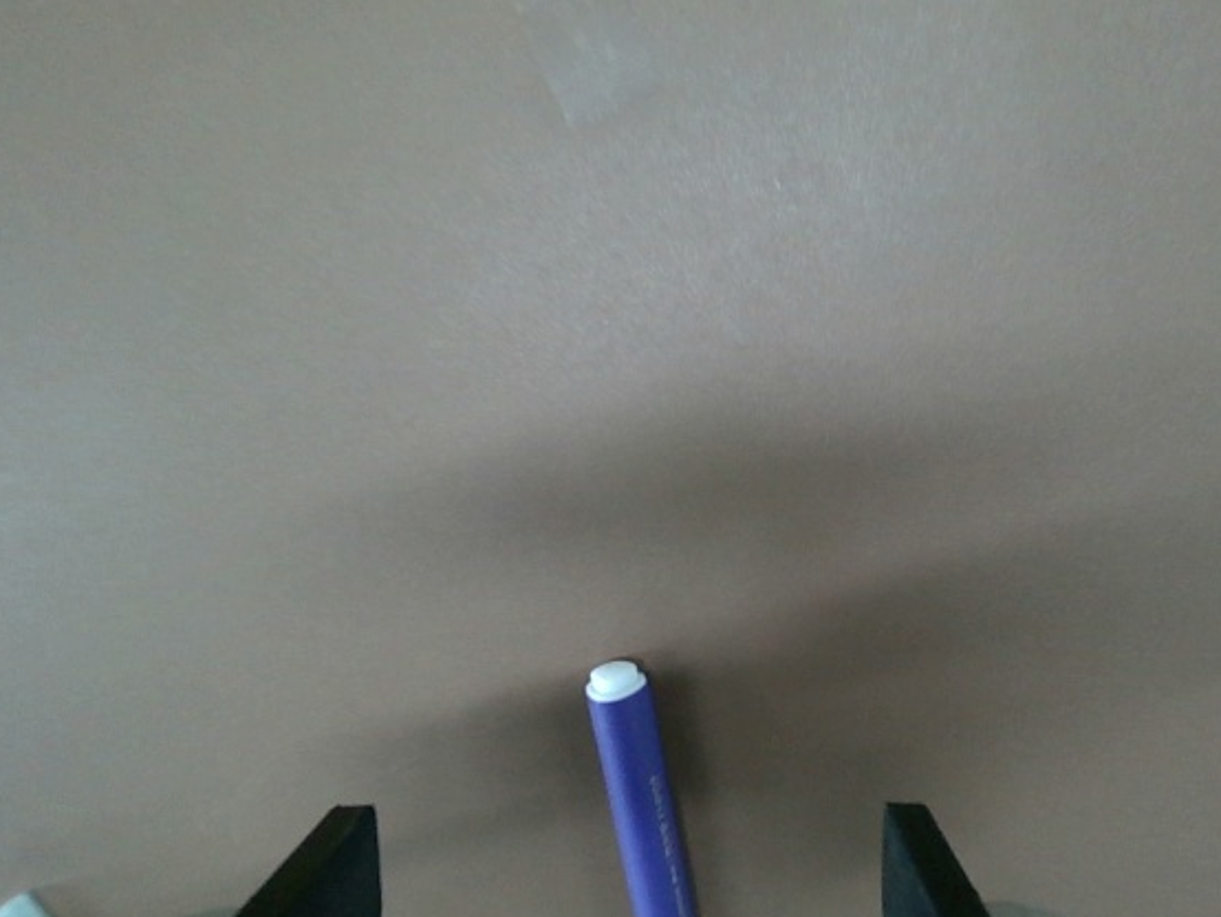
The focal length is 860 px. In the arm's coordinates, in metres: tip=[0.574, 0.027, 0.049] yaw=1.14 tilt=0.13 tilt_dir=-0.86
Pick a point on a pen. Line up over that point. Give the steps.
Pen: at (651, 843)
Where the gripper would land: (651, 726)
Offset right in the image ~ 0.000 m
Offset up in the image ~ -0.031 m
Image right, in the arm's axes = (cos(yaw), sin(yaw)) = (cos(1.14), sin(1.14)) = (0.418, 0.909)
Image up, in the arm's axes = (-sin(yaw), cos(yaw)) = (-0.909, 0.418)
Move = offset right * image right + offset up * image up = 0.000 * (0.418, 0.909) + (-0.031) * (-0.909, 0.418) = (0.028, -0.013) m
New position = tip + move = (0.574, 0.027) + (0.028, -0.013) = (0.602, 0.014) m
Length of the move = sqrt(0.028**2 + (-0.013)**2) = 0.031 m
Lined up to begin with (within 0.02 m)? 0.031 >= 0.02, so no
